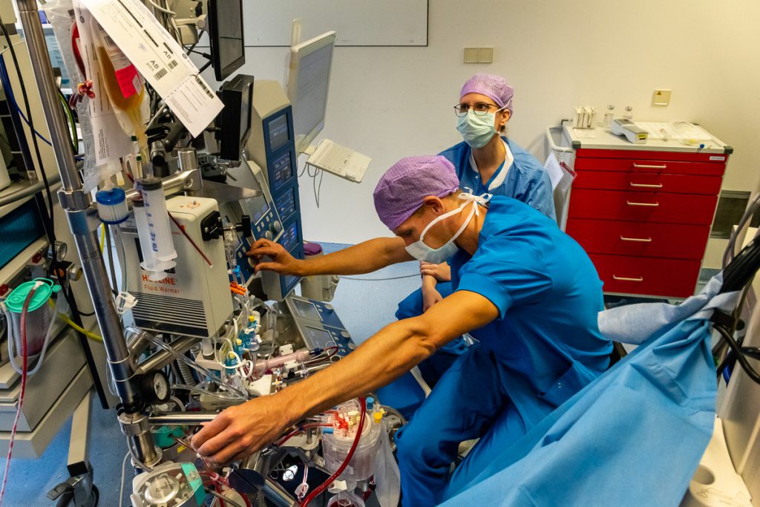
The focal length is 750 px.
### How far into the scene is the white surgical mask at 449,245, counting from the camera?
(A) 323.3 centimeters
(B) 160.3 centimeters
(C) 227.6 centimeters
(B)

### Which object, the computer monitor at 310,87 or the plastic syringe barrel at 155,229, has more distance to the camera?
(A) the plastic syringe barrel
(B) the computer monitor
(B)

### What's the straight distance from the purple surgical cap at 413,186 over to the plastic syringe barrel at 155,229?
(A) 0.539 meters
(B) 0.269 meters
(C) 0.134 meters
(A)

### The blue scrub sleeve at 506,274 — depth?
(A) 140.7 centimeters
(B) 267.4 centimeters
(A)

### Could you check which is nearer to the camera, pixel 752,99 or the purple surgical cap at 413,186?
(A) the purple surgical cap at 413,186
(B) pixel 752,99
(A)

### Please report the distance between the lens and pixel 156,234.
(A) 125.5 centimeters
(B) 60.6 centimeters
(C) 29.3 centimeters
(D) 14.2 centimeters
(A)

